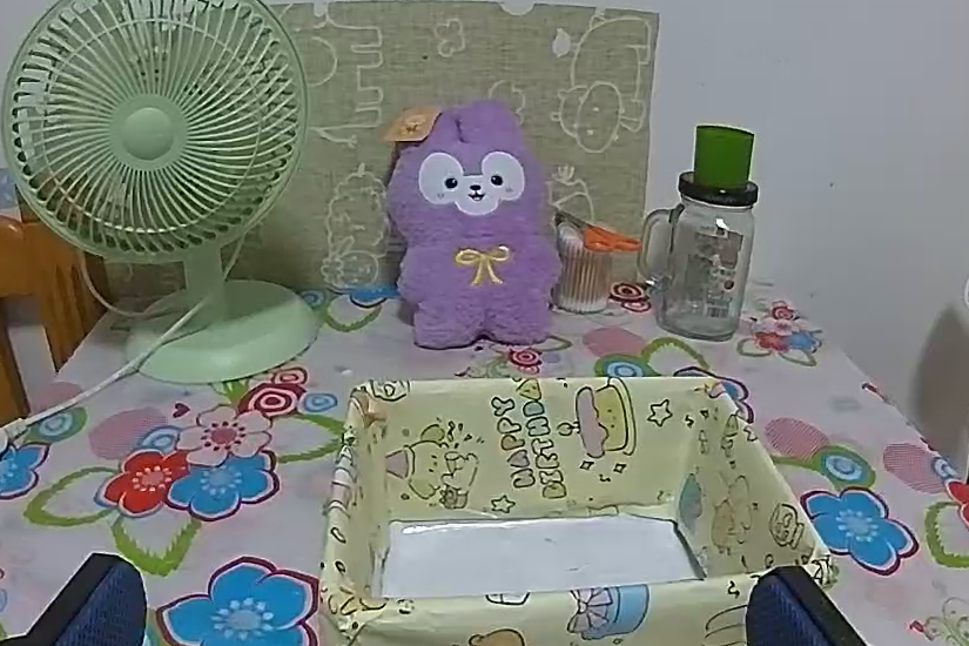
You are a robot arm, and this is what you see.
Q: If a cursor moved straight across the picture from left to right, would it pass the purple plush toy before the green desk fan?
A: no
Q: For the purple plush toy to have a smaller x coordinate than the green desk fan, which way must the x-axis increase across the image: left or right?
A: left
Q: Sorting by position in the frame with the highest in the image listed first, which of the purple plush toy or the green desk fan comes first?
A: the green desk fan
